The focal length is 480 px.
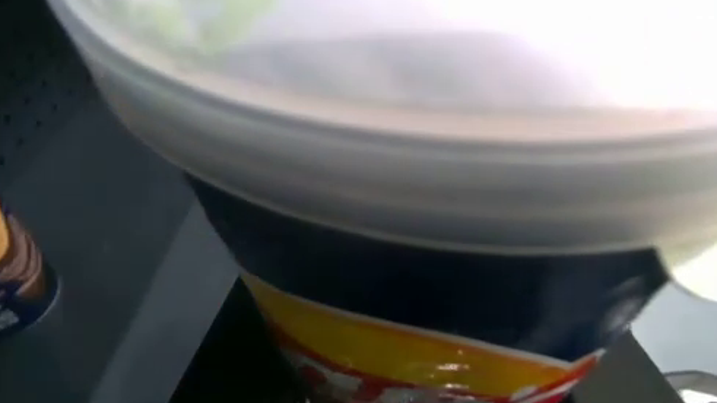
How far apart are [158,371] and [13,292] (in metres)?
0.097

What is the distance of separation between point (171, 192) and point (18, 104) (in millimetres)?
144

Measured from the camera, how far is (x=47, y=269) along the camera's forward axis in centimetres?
31.2

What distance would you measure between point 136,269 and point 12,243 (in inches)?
3.16

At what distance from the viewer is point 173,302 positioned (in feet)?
1.059

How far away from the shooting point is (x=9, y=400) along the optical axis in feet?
0.882

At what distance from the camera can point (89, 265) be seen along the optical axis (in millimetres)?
339

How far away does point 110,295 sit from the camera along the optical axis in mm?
322

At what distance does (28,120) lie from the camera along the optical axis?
1.334 feet

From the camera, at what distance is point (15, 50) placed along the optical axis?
0.385 m

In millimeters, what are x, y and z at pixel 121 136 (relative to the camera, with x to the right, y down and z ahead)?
(-220, -60, 446)

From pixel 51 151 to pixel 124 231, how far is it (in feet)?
0.425

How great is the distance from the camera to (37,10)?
401mm

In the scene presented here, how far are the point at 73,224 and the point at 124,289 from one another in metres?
0.081

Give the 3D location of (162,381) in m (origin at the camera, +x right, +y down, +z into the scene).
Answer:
(-0.118, 0.109, 0.284)

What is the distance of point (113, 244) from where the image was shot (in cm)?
35.4

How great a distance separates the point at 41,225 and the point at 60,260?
0.042m

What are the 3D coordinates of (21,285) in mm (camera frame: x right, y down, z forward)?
(-203, 51, 285)
